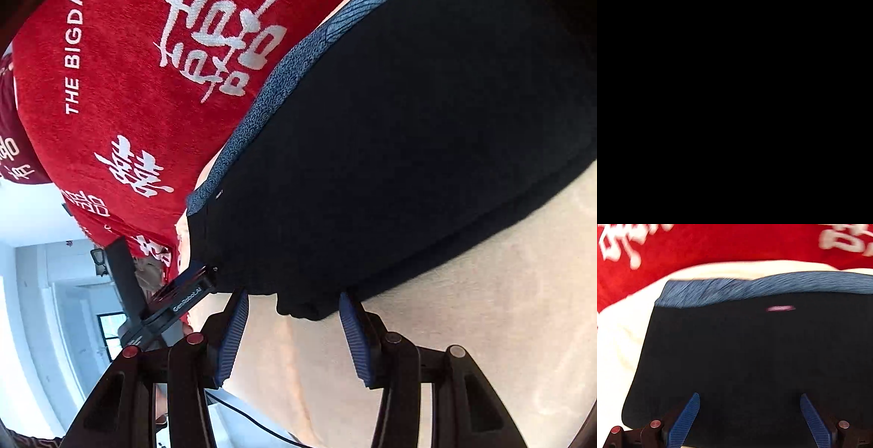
> If you stretched a string from pixel (852, 408) straight to the black pants located at (772, 361), how long would it be in centimeters? Number only.
9.4
> Distance from pixel (752, 368) to pixel (831, 331) in centimeters? Number only.
9.3
> How far away from the viewer does the black pants located at (772, 361) sit in centimeters? Number only.
14.0
> Give me the depth of pixel (849, 392). Answer in centimeters. Number only.
10.8
> Estimate depth: pixel (831, 331). Answer in centimeters. Number only.
13.8
> At what distance from the camera does pixel (670, 365) appear in centimeters? Number only.
16.2
> What's the straight distance from pixel (849, 392) over to pixel (863, 361) in centimeters? Number only.
3.8
